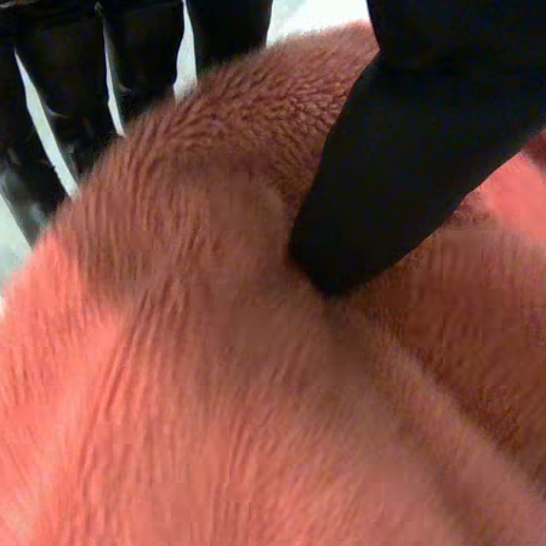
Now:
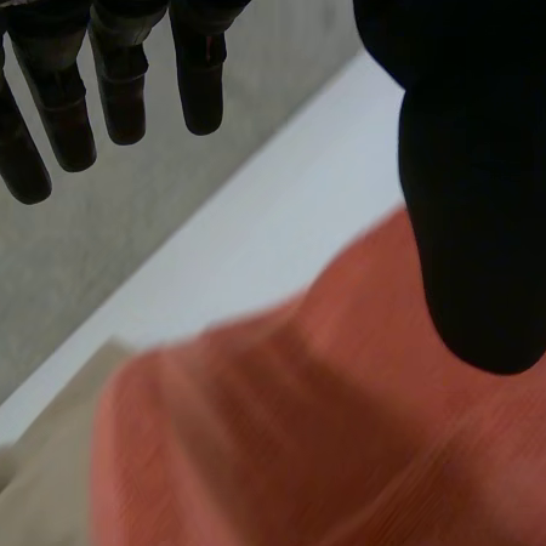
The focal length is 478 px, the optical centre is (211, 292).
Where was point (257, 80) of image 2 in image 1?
out of view
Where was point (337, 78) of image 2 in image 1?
out of view
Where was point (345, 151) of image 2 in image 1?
out of view
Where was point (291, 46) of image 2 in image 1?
out of view
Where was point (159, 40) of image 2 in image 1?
out of view
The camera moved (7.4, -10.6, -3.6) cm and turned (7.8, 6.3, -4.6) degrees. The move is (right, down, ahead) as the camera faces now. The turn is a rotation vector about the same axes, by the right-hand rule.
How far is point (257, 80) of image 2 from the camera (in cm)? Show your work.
Match in image 1: out of view, so can't triangulate
Depth ≈ 63.5 cm
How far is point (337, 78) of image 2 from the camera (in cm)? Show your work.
Match in image 1: out of view, so can't triangulate
Depth ≈ 66.4 cm
